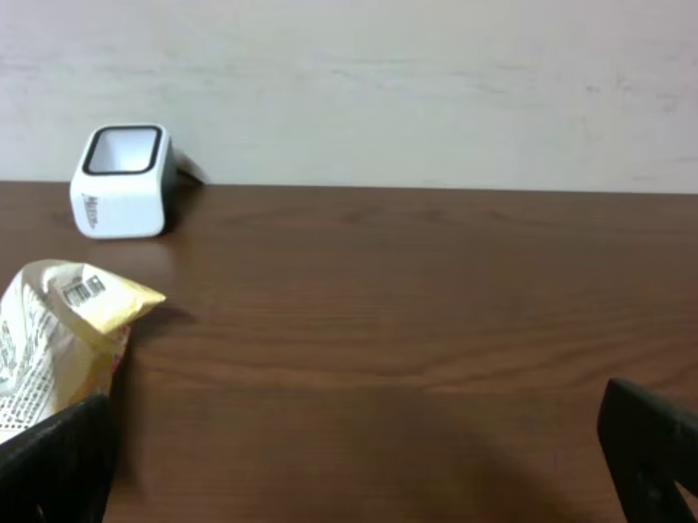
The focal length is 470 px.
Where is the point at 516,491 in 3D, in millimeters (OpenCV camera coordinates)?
(90, 123, 251)

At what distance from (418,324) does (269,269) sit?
149 mm

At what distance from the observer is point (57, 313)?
27.1 cm

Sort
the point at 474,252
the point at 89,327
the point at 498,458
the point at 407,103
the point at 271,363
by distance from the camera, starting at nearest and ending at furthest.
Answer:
the point at 498,458
the point at 89,327
the point at 271,363
the point at 474,252
the point at 407,103

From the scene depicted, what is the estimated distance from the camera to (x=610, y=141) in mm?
554

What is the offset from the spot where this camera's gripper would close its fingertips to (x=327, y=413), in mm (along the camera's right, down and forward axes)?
(-13, 61, 201)

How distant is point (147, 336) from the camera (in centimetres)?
35.6

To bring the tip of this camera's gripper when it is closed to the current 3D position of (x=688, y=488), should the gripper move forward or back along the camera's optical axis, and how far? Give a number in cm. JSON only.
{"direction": "back", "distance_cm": 2.4}

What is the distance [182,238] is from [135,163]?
9.1cm

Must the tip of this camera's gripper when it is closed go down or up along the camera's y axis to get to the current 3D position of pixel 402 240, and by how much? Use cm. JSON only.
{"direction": "up", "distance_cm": 5.6}

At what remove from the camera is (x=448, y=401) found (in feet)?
1.00

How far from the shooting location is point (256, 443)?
0.908 ft

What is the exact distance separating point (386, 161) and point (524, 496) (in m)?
0.41

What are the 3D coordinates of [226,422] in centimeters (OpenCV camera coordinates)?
(-7.6, 9.9, 29.0)

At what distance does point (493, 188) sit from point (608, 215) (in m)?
0.13

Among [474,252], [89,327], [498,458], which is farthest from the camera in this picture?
[474,252]

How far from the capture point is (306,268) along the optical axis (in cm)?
43.8

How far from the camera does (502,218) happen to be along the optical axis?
0.52 metres

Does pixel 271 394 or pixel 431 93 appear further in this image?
pixel 431 93

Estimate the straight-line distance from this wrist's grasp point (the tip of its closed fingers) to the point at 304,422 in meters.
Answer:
0.21

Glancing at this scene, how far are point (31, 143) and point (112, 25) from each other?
19.2 centimetres

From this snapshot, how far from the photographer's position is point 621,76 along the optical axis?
517 millimetres

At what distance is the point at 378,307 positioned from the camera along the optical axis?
15.23 inches

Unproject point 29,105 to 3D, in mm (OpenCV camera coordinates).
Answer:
(-383, -188, 560)

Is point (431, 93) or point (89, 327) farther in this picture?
point (431, 93)

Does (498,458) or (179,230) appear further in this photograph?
(179,230)

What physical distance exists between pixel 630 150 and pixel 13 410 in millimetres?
630
